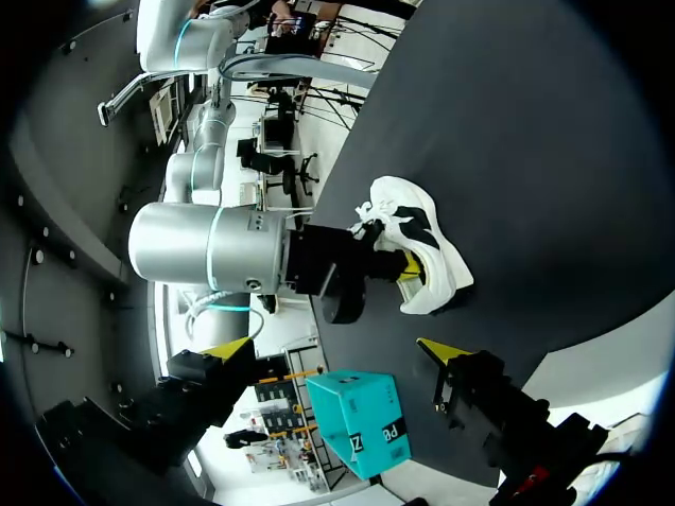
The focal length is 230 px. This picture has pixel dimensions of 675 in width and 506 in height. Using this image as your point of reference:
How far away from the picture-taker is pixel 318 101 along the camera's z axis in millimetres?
2883

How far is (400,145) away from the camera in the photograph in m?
0.428

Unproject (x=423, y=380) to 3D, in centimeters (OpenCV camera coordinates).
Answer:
(19.0, 27.6, 40.6)

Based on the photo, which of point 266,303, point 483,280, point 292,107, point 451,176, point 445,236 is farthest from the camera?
point 292,107

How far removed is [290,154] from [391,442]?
4.422 m

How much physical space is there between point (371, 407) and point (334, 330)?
435 millimetres

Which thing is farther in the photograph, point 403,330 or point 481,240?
point 403,330

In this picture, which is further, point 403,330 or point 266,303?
point 266,303

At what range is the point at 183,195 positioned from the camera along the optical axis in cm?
52.2

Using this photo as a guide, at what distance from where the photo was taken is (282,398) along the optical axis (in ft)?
7.748

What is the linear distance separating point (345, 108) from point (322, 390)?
8.517 feet

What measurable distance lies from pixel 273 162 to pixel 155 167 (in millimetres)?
2463

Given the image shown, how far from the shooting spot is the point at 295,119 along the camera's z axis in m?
4.209

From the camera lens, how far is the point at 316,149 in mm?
3137

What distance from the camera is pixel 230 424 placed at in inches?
87.51

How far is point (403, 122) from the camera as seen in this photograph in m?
0.406

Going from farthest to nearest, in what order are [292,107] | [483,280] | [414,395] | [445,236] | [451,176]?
1. [292,107]
2. [414,395]
3. [445,236]
4. [451,176]
5. [483,280]

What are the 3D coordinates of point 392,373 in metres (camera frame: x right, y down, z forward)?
(0.144, 0.316, 0.515)

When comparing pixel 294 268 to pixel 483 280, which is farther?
pixel 483 280

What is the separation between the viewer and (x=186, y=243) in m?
0.188

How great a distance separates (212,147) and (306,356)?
3175 millimetres

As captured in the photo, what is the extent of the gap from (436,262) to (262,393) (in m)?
2.830

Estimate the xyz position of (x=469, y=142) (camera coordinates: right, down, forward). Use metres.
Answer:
(0.207, -0.174, 0.276)
